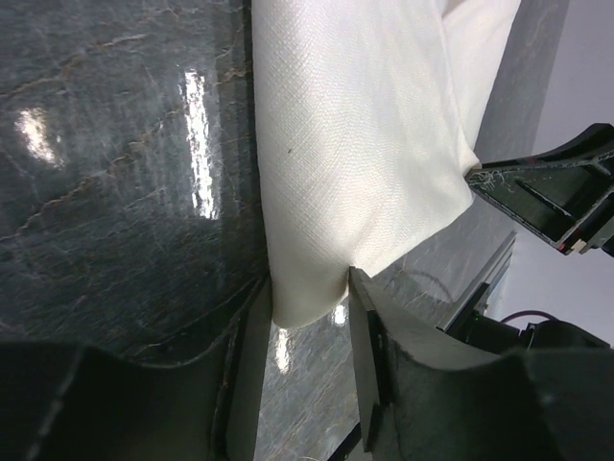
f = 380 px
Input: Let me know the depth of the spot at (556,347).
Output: ~413 mm
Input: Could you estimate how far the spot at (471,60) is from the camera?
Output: ~244 mm
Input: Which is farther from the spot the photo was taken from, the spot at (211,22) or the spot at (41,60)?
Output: the spot at (211,22)
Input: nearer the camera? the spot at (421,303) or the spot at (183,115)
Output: the spot at (183,115)
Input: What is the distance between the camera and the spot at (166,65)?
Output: ~98 mm
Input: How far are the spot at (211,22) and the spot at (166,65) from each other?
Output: ~19 mm
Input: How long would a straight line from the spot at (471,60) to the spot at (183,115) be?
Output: ~212 mm
